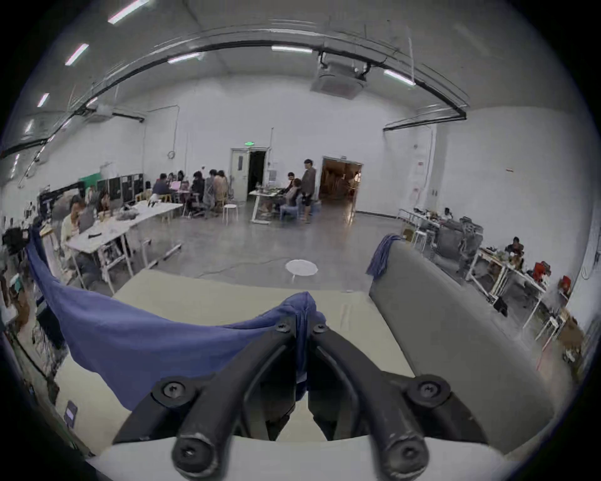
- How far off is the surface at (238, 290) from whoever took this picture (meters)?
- 1.22 m
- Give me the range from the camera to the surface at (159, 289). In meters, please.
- 1.04 m
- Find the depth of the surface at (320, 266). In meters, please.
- 2.83 m
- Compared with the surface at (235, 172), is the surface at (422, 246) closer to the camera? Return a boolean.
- true
